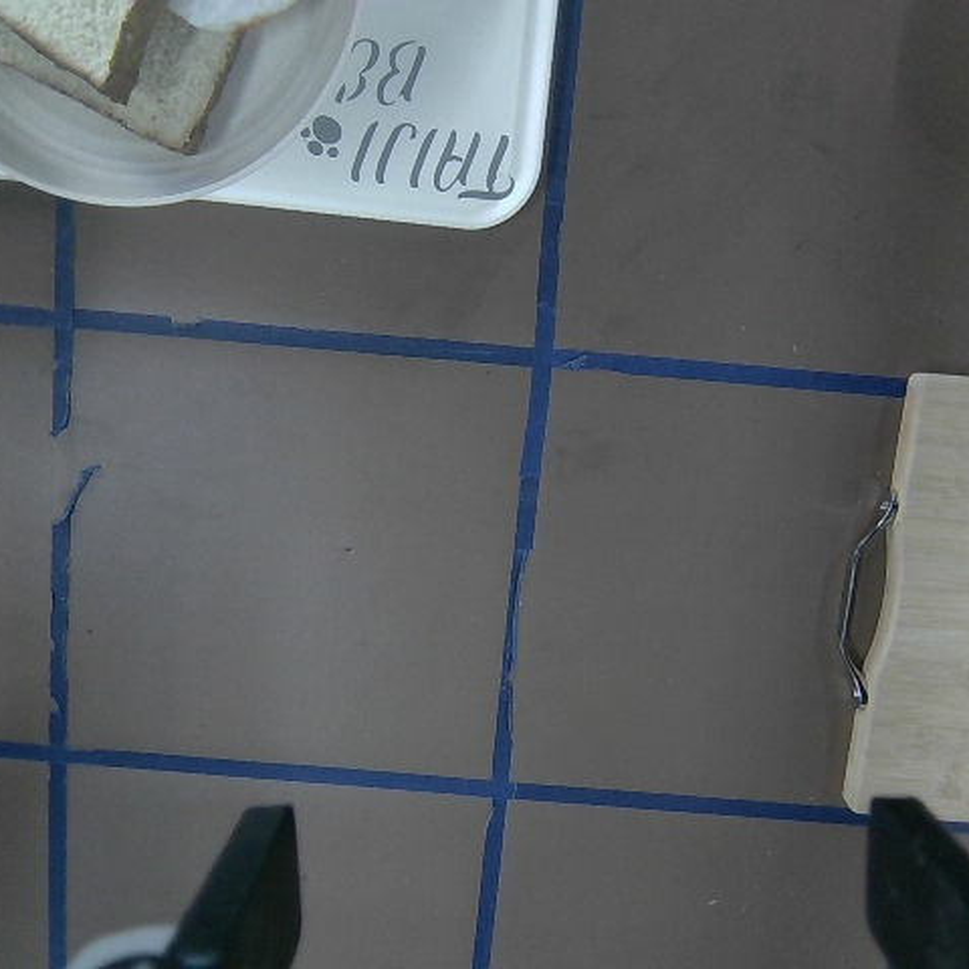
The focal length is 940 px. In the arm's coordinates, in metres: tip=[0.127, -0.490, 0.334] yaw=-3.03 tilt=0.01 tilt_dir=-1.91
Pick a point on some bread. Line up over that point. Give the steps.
Bread: at (186, 65)
Spot straight below the gripper: (529, 529)
Offset right in the image ≈ -0.136 m
Offset up in the image ≈ 0.206 m
Image right, in the arm's axes = (cos(yaw), sin(yaw)) = (cos(-3.03), sin(-3.03)) = (-0.994, -0.111)
Image up, in the arm's axes = (-sin(yaw), cos(yaw)) = (0.111, -0.994)
Move = offset right × image right + offset up × image up = -0.136 × (-0.994, -0.111) + 0.206 × (0.111, -0.994) = (0.158, -0.190) m
Goal = tip + move = (0.127, -0.490) + (0.158, -0.190) = (0.285, -0.680) m
Length of the move = √(0.158² + (-0.190)²) = 0.247 m
Lined up already (within 0.02 m)? 0.247 ≥ 0.02, so no
